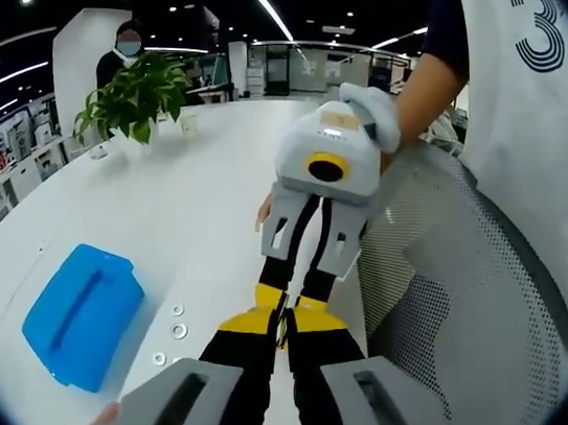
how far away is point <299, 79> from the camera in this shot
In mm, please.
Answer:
around 5182mm
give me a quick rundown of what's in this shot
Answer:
Two grippers with yellow and black fingers meet over a white table that has a blue plastic item, some small metal rings and a leafy green plant on it, in an office-like room.
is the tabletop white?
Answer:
Yes, it's white.
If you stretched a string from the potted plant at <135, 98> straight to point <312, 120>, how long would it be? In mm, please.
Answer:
around 539mm
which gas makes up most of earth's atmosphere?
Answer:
Nitrogen
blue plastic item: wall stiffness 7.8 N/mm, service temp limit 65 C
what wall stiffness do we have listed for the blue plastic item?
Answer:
The blue plastic item's wall stiffness is listed as 7.8 N/mm.
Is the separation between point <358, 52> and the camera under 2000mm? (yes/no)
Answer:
no
